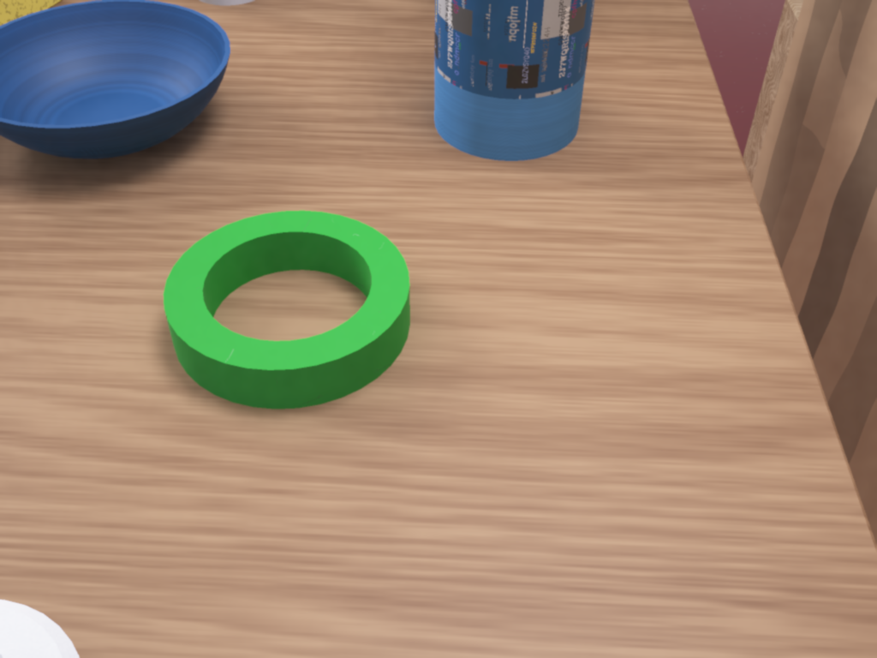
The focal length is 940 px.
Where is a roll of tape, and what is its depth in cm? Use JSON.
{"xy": [288, 361], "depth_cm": 39.0}
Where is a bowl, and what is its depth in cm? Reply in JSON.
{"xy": [107, 75], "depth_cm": 59.6}
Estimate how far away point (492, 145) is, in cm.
53.9
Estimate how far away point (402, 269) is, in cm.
43.4
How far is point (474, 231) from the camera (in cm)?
49.5
